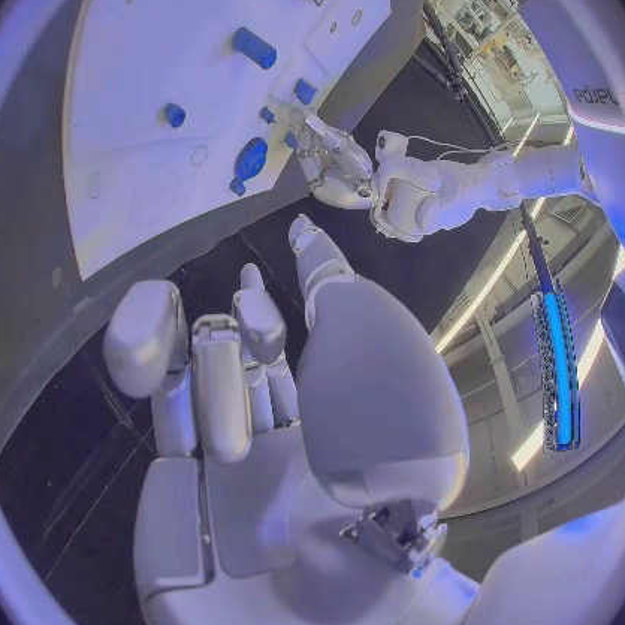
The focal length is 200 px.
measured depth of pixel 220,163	219 mm.
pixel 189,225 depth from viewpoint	260 mm.
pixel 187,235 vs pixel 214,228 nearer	Pixel 187,235.
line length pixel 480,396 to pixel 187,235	2898 mm.
